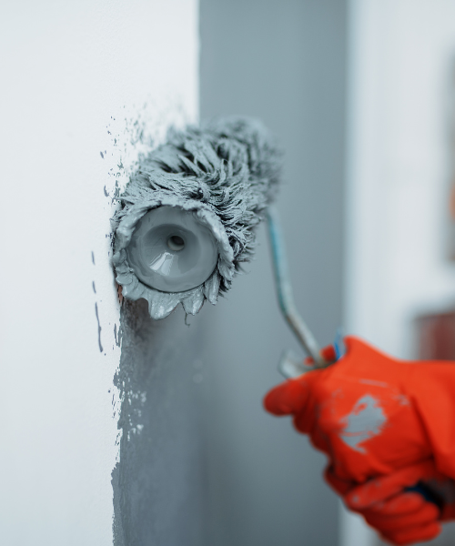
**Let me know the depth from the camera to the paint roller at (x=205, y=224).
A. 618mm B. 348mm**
B

